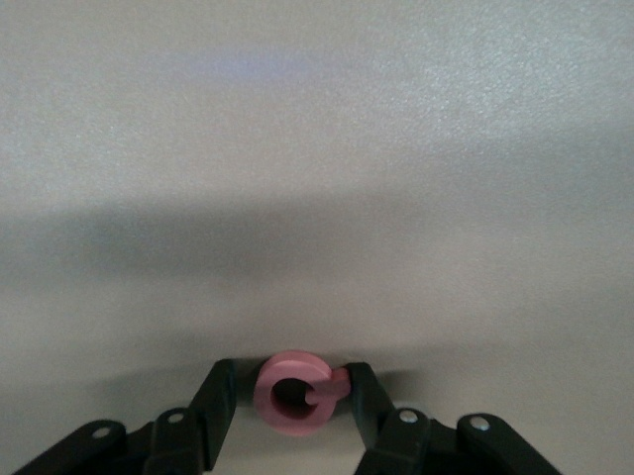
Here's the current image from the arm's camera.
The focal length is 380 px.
Prompt: Compare the depth of the spot at (51, 333) and the spot at (188, 83); which is closer to the camera?
Response: the spot at (188, 83)

Prompt: i need the depth for the spot at (528, 393)
Response: about 14.8 cm

Prompt: From this vantage point, how far off is the spot at (249, 348)?
Response: about 15.1 cm

